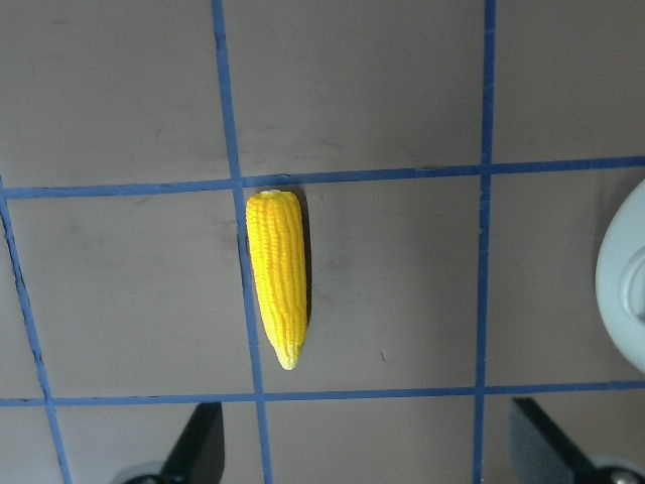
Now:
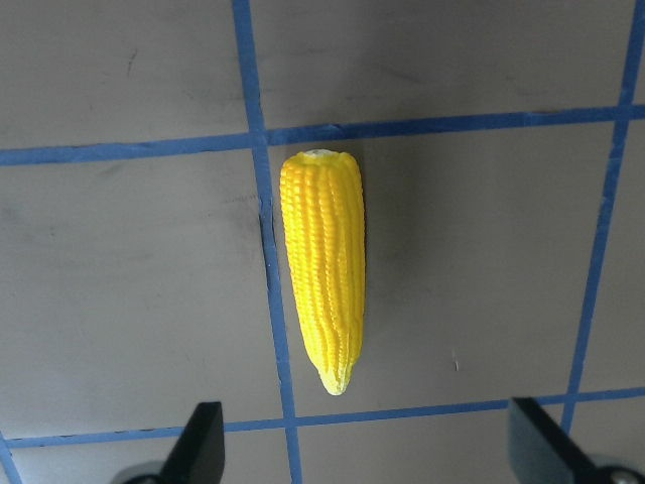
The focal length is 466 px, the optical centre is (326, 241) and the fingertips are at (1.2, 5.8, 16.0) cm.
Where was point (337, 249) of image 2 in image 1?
[280, 254]
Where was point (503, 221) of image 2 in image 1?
[408, 244]
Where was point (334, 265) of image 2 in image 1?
[278, 265]
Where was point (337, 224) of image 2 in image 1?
[279, 236]
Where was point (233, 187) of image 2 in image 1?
[220, 214]
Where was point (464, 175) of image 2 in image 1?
[376, 211]
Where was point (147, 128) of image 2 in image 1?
[166, 174]
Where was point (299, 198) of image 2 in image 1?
[255, 219]
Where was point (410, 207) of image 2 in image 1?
[340, 232]
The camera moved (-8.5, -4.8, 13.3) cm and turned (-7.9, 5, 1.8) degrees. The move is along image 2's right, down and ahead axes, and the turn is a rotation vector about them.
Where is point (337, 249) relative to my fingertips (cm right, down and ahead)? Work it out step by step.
Same point in image 1: (280, 254)
Lens distortion: small
Without the rotation = (280, 254) rotated by (7.9, -5, -1.8) degrees = (237, 191)
Shift in x = 237 - 337 = -100 px
Pixels from centre = 237 - 326 = -89 px
Depth = (focal length * move right - pixels from centre * move ahead) / shift = (466 * (-8.5) - (-89) * 13.3) / (-100) = (-3961 - (-1183.7)) / (-100) = -2777.3 / (-100) = 27.8 cm
Right of the camera = (x - centre x) * depth / focal length = (337 - 326) * 27.8 / 466 = 0.7 cm
Down from the camera = (y - centre y) * depth / focal length = (249 - 241) * 27.8 / 466 = 0.5 cm
Offset = (right, down, depth) - fingertips = (0.7, 0.5, 27.8) - (1.2, 5.8, 16.0) = (-0.5, -5.3, 11.8) cm
Is that point where the fingertips would close? no
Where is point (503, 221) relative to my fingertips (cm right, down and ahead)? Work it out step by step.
Same point in image 1: (408, 244)
Lens distortion: small
Without the rotation = (408, 244) rotated by (7.9, -5, -1.8) degrees = (366, 178)
Shift in x = 366 - 503 = -137 px
Pixels from centre = 366 - 326 = 40 px
Depth = (focal length * move right - pixels from centre * move ahead) / shift = (466 * (-8.5) - 40 * 13.3) / (-137) = (-3961 - 532) / (-137) = -4493 / (-137) = 32.8 cm
Right of the camera = (x - centre x) * depth / focal length = (503 - 326) * 32.8 / 466 = 12.5 cm
Down from the camera = (y - centre y) * depth / focal length = (221 - 241) * 32.8 / 466 = -1.4 cm
Offset = (right, down, depth) - fingertips = (12.5, -1.4, 32.8) - (1.2, 5.8, 16.0) = (11.3, -7.2, 16.8) cm
Is that point where the fingertips would close? no
